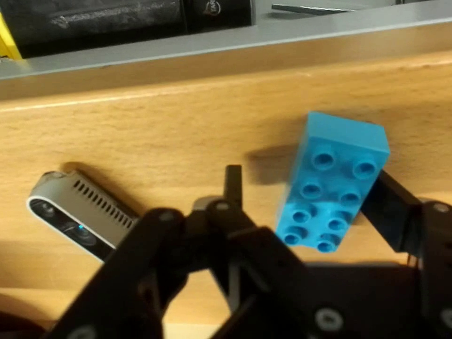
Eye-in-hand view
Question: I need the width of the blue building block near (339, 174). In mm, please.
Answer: It's about 34 millimetres across.

